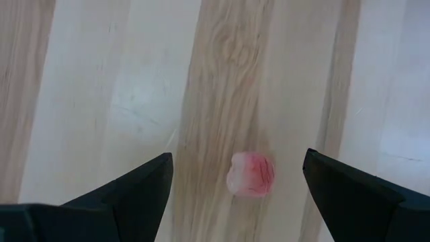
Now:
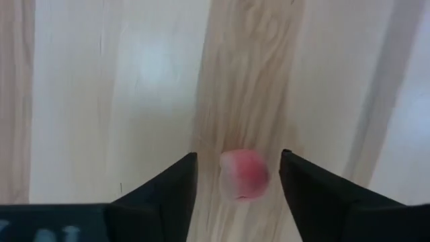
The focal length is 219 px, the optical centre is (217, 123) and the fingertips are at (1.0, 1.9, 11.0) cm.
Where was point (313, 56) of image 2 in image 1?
[277, 77]
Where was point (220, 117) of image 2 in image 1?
[202, 125]
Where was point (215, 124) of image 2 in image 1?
[198, 131]
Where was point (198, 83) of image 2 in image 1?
[184, 97]
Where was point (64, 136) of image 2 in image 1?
[60, 140]
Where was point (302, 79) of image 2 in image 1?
[270, 96]
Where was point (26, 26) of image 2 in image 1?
[40, 44]
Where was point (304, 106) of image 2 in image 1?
[273, 117]
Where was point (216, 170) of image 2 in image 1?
[199, 173]
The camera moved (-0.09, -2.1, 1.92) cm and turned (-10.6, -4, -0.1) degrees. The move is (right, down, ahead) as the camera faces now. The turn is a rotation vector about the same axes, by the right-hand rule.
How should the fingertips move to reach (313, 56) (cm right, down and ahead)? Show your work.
In image 1: (277, 77)
Lens distortion: small
Without the rotation = (277, 77) rotated by (10.6, 4, 0.1) degrees = (298, 31)
Shift in y = 31 - 56 = -25 px
Pixels from centre = 31 - 123 = -92 px
Depth = (focal length · move down - pixels from centre · move ahead) / shift = (219 · (-2.1) - (-92) · 1.92) / (-25) = (-459.9 - (-176.64)) / (-25) = -283.26 / (-25) = 11.3 cm
Right of the camera = (x - centre x) · depth / focal length = (313 - 217) · 11.3 / 219 = 5.0 cm
Down from the camera = (y - centre y) · depth / focal length = (56 - 123) · 11.3 / 219 = -3.5 cm
From the fingertips = (right, down, depth) - fingertips = (5.0, -3.5, 11.3) - (1.0, 1.9, 11.0) = (4.0, -5.4, 0.3) cm
Between the fingers? no
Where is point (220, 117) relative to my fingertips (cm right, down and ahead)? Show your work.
In image 1: (202, 125)
Lens distortion: small
Without the rotation = (202, 125) rotated by (10.6, 4, 0.1) degrees = (217, 84)
Shift in y = 84 - 117 = -33 px
Pixels from centre = 84 - 123 = -39 px
Depth = (focal length · move down - pixels from centre · move ahead) / shift = (219 · (-2.1) - (-39) · 1.92) / (-33) = (-459.9 - (-74.88)) / (-33) = -385.02 / (-33) = 11.7 cm
Right of the camera = (x - centre x) · depth / focal length = (220 - 217) · 11.7 / 219 = 0.2 cm
Down from the camera = (y - centre y) · depth / focal length = (117 - 123) · 11.7 / 219 = -0.3 cm
From the fingertips = (right, down, depth) - fingertips = (0.2, -0.3, 11.7) - (1.0, 1.9, 11.0) = (-0.8, -2.2, 0.7) cm
Between the fingers? no
